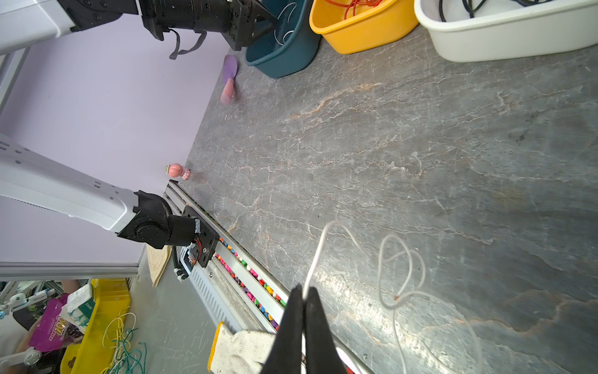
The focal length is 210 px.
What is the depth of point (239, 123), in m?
0.518
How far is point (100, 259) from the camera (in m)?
0.649
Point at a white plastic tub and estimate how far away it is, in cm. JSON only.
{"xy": [509, 30], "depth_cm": 16.7}
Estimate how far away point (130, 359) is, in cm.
55.0
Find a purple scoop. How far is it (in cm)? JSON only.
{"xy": [229, 68], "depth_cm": 63.3}
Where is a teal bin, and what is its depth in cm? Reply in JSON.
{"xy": [279, 60], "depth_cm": 38.2}
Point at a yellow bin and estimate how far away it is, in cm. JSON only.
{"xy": [378, 25], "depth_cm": 26.3}
